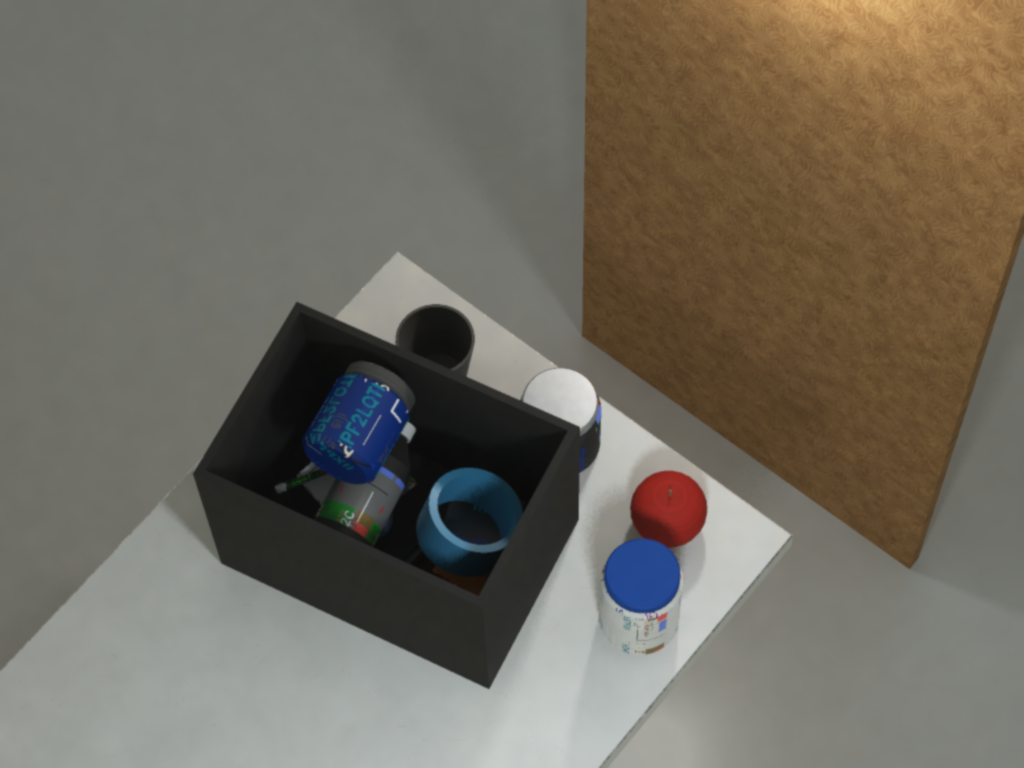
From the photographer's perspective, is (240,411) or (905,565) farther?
(905,565)

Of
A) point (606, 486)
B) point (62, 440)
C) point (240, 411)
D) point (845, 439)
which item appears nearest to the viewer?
point (240, 411)

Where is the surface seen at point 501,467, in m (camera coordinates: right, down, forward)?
(-0.010, 0.082, 2.548)

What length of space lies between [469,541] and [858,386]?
28.86 inches

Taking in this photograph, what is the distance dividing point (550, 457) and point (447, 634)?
196 millimetres

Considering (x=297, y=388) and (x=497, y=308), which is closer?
(x=297, y=388)

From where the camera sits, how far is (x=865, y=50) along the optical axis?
2.479 meters

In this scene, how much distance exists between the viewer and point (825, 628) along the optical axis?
3300mm

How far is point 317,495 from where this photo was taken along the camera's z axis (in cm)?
252.1

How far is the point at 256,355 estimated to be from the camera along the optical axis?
3.488 metres

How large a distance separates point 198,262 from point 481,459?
110.2 cm

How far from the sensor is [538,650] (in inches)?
99.70

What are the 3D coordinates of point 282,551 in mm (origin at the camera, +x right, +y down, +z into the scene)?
(-218, 159, 2452)

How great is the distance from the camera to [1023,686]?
3.261 meters

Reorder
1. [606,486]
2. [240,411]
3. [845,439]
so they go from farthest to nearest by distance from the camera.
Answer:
1. [845,439]
2. [606,486]
3. [240,411]

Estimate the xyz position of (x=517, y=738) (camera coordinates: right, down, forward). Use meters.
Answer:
(0.005, 0.342, 2.493)

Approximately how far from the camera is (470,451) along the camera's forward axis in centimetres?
255.1

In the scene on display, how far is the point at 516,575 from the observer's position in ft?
7.888

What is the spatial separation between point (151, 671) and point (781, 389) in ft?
3.243

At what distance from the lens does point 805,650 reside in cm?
328.8

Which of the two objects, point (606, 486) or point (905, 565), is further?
point (905, 565)

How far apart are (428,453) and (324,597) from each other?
0.194 meters

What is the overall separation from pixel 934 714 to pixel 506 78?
3.590 ft
